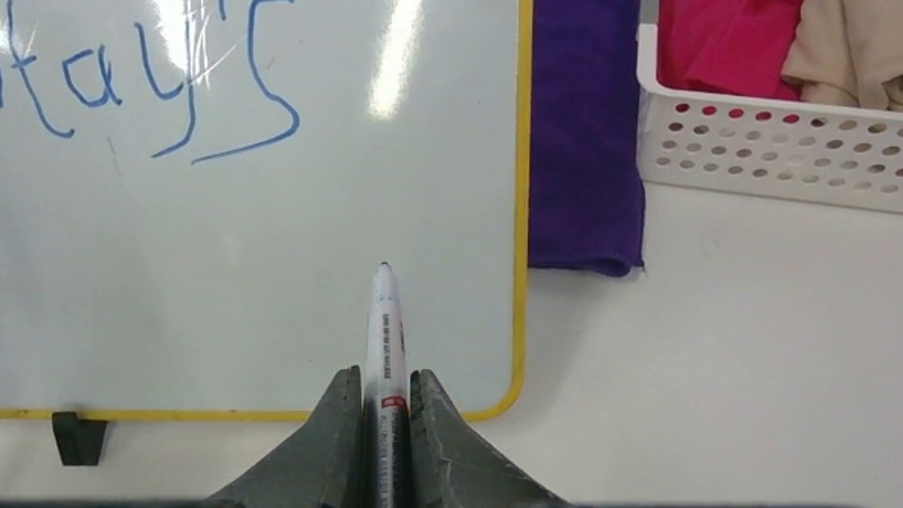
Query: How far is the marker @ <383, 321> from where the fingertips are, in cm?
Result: 3.2 cm
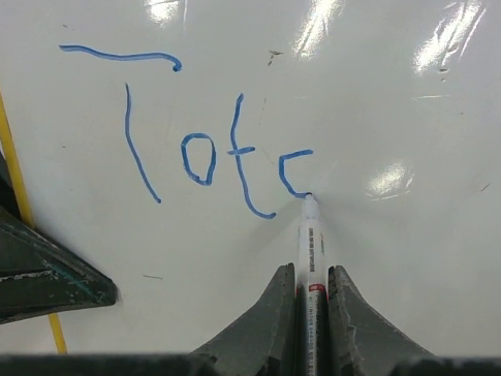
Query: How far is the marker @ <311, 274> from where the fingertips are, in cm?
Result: 1.4 cm
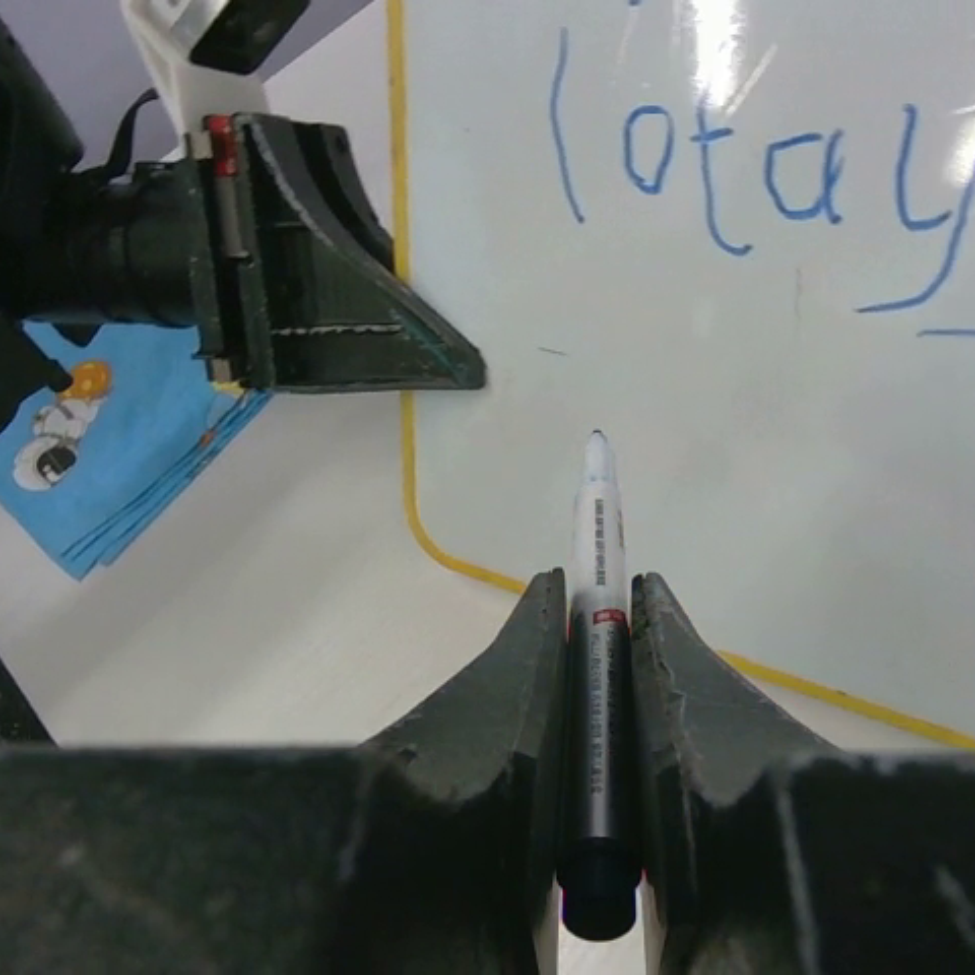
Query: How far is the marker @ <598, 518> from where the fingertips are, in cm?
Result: 2.8 cm
